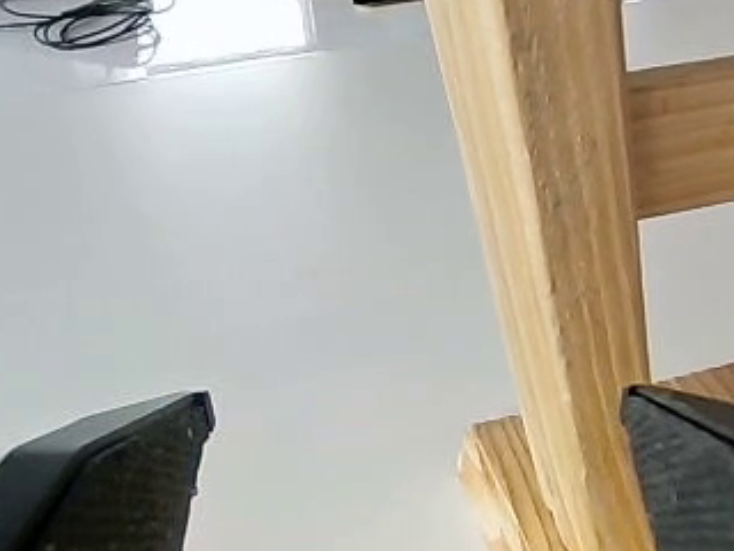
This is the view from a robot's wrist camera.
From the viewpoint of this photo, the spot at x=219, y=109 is 493 mm away.
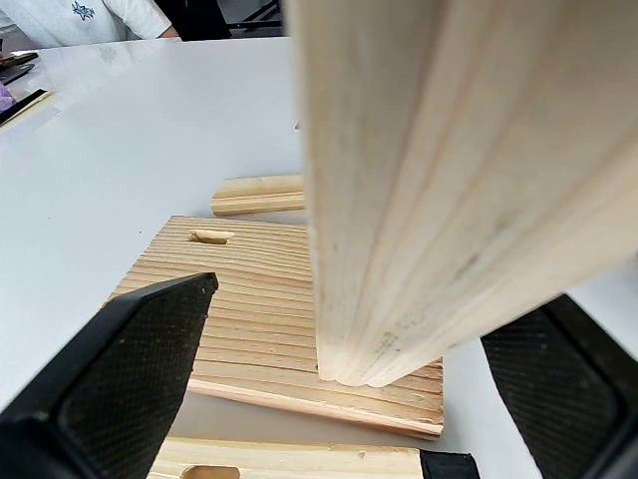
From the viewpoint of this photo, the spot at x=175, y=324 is 76 mm away.
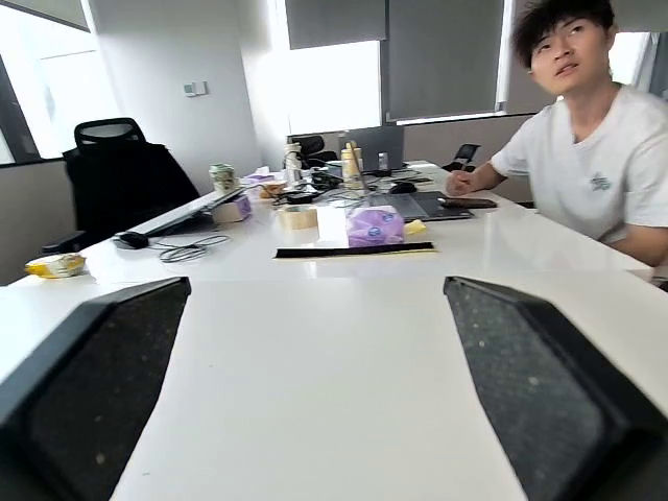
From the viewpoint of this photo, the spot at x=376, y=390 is 300 mm away.
